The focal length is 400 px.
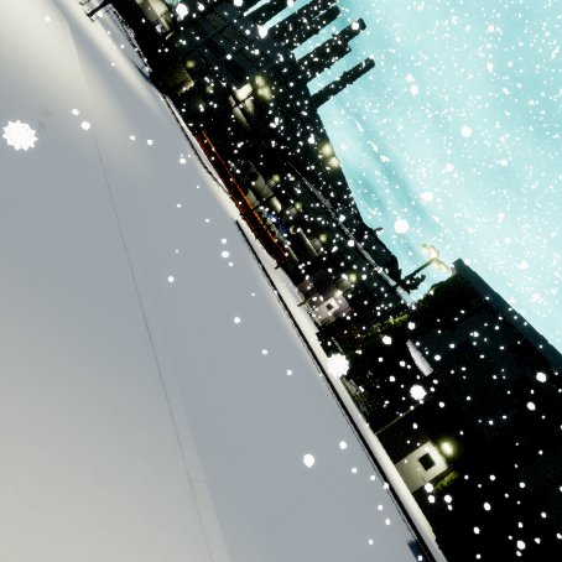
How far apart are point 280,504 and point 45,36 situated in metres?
14.2

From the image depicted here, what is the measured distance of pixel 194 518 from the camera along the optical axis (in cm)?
469

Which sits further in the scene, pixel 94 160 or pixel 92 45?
pixel 92 45

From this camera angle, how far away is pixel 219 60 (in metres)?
49.6

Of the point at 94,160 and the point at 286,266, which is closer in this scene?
the point at 94,160

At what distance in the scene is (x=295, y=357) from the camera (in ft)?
58.2

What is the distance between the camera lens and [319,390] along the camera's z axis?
59.5 feet

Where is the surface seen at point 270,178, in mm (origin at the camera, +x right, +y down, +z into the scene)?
(-1290, -13242, 49899)

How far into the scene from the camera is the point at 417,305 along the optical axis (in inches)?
998

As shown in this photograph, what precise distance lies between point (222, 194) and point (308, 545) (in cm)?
2954

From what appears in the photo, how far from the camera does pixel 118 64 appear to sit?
25417 millimetres

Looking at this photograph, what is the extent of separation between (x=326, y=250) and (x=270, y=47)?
26687mm

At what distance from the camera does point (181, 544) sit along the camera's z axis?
4252mm

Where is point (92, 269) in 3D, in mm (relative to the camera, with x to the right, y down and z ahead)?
(-2757, -199, 5926)

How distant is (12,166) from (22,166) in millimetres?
288

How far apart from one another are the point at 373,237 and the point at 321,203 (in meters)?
7.00

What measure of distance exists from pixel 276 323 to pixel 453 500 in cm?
1298

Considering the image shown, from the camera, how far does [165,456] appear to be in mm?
4852

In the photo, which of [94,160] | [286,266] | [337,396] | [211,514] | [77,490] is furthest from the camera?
[286,266]

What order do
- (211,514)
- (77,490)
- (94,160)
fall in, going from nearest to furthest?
(77,490)
(211,514)
(94,160)

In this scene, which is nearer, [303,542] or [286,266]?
[303,542]

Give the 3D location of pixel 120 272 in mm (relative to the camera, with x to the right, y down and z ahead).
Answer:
(-2656, -164, 6714)

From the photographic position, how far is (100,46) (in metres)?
23.5
